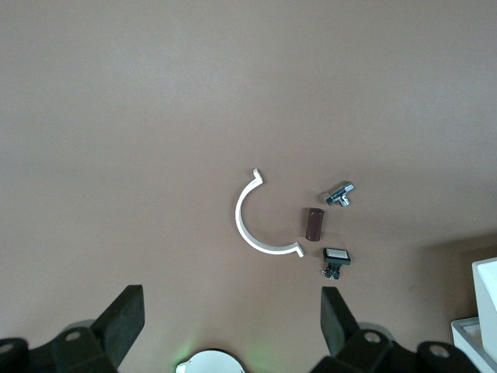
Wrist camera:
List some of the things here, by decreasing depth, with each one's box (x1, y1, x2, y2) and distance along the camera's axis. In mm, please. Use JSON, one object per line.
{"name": "white curved plastic part", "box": [235, 169, 304, 257], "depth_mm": 616}
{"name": "dark brown cylinder", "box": [305, 207, 325, 242], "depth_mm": 592}

